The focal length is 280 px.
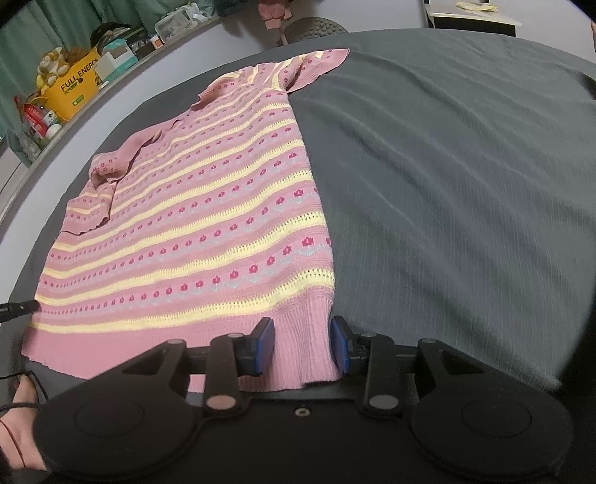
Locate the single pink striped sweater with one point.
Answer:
(208,223)

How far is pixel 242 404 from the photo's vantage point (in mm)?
57

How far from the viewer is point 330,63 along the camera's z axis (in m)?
0.335

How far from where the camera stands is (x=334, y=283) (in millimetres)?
160

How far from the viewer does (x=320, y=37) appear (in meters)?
0.460

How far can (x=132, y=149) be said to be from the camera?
0.398 metres

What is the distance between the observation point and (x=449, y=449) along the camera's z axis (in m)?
0.039

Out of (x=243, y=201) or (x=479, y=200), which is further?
(x=243, y=201)

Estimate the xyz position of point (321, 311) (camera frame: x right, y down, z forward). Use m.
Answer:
(0.009, 0.025, 0.137)

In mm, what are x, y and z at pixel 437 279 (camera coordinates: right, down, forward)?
(75, 9, 141)

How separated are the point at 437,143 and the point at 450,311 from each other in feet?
0.469

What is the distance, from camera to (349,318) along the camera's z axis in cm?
14.7

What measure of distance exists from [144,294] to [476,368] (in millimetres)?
224

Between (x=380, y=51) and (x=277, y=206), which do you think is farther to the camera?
(x=380, y=51)

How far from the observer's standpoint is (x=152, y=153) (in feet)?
1.229

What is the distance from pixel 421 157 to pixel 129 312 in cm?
26.3

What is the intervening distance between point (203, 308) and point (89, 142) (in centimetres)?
89.2

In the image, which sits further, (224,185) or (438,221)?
(224,185)
